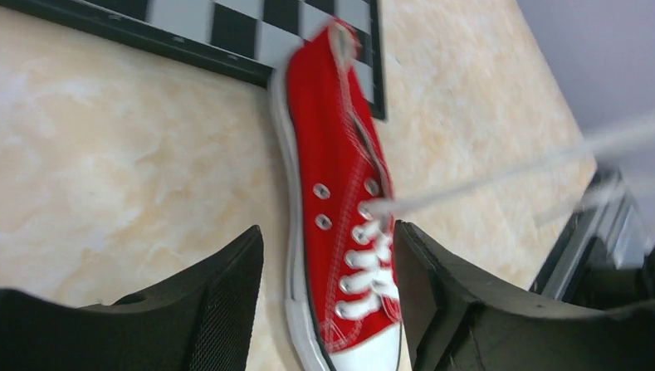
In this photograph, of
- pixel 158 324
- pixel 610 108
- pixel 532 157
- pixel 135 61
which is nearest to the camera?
pixel 158 324

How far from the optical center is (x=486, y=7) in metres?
0.535

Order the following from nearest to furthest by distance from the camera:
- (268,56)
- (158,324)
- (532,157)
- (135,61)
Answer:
(158,324) → (135,61) → (268,56) → (532,157)

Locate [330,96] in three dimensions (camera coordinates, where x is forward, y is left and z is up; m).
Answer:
(0.217, -0.002, 0.054)

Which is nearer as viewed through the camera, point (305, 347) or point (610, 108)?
point (305, 347)

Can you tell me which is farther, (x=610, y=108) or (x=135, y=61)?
(x=610, y=108)

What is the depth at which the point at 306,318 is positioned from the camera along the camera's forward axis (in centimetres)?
22.7

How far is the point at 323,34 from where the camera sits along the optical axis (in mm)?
219

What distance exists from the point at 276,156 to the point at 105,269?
132mm

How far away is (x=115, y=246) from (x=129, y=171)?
1.75 inches

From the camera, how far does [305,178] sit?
232mm

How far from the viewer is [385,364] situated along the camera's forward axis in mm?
238

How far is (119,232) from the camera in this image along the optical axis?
0.204 metres

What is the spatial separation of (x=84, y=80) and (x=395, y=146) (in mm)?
251

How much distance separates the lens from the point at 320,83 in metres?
0.218

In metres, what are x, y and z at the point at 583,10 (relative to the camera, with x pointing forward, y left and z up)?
(0.591, -0.431, 0.295)

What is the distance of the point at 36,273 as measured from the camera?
0.180 metres

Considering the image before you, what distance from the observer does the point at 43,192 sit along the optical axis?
0.622 ft

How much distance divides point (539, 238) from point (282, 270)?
0.366 metres

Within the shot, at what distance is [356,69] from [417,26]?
0.159 meters

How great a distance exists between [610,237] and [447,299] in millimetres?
657

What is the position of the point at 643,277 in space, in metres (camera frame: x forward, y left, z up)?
(0.420, -0.379, -0.111)

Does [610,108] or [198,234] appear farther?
[610,108]
